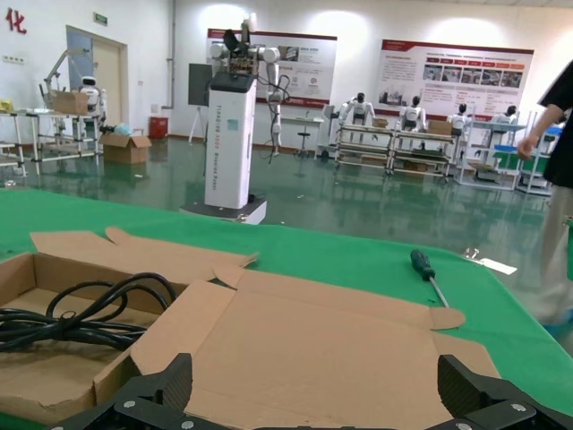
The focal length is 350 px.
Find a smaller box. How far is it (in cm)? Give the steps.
Location: (436, 127)
Opposite edges: (428, 126), (451, 129)
Size in the image = √((451 - 428)² + (129 - 126)²) = 23 px
Actual size ≈ 37.5 cm
Distance = focal length · actual size / size in the image = 350 · 37.5 / 23 = 570.7 cm
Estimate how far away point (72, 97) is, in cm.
454.7
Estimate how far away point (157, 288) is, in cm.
43.9
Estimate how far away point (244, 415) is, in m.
0.265
